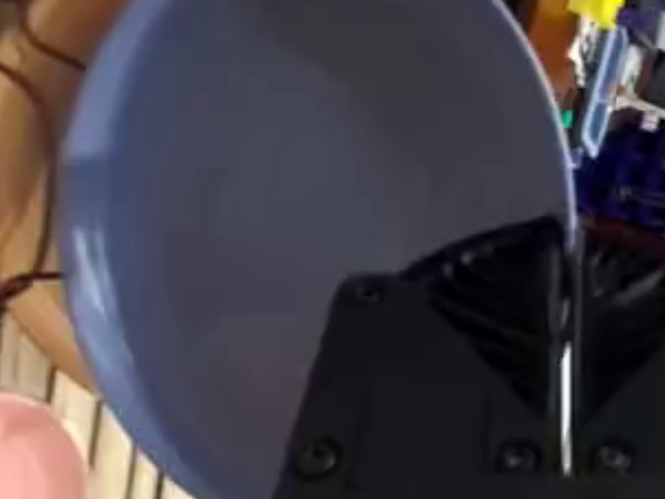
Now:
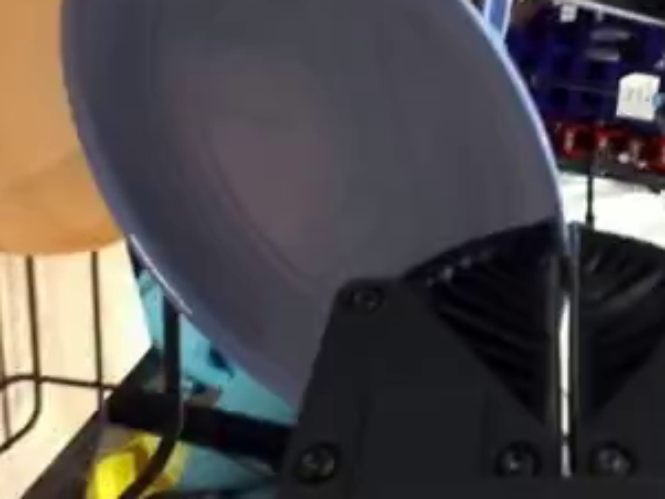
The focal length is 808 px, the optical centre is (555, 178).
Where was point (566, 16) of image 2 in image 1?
[647, 125]
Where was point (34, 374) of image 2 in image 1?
out of view
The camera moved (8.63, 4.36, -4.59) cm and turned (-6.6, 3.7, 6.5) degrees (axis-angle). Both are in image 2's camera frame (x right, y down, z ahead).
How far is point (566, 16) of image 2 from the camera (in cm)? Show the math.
In image 1: (647, 125)
Lens distortion: small
Without the rotation = (647, 125) rotated by (6.6, -3.7, -6.5) degrees = (584, 24)
Disparity in x = 584 - 566 = 18 px
Pixels from centre = 584 - 555 = 29 px
Depth = (focal length × move right - pixels from centre × move ahead) / disparity = (808 × 8.63 - 29 × (-4.59)) / 18 = (6973.04 - (-133.11)) / 18 = 7106.15 / 18 = 394.8 cm
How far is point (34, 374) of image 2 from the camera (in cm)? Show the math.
In image 1: out of view, so can't triangulate
Estimated depth ≈ 47.9 cm
